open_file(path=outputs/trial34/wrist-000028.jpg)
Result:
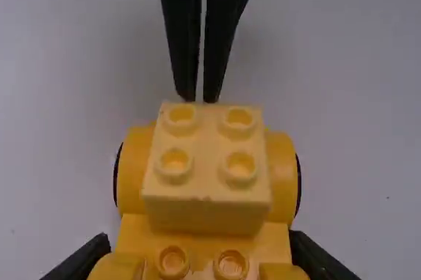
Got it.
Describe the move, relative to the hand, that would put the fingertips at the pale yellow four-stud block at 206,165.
0.2 cm right / 3.5 cm up / 0.6 cm back
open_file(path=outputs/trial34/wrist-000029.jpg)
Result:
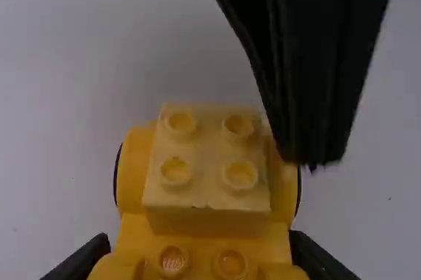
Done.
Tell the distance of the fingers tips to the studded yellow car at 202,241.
about 1.7 cm
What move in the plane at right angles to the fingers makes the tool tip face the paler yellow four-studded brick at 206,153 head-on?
0.2 cm right / 3.7 cm up
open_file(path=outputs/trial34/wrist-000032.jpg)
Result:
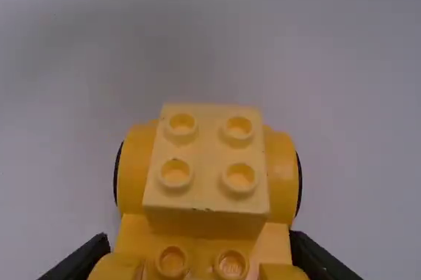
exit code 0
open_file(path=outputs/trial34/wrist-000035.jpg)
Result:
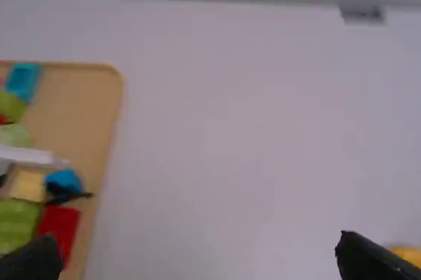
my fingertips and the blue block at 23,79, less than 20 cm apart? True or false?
false
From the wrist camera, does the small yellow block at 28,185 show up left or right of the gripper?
left
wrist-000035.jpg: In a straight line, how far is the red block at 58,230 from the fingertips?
about 26.8 cm
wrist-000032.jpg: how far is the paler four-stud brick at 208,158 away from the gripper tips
about 3.5 cm
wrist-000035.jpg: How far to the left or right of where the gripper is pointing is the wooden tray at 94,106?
14.3 cm left
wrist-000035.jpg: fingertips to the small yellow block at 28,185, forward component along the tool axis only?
about 20.8 cm
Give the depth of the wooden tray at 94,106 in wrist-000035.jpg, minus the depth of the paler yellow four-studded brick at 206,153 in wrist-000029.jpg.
31.6 cm
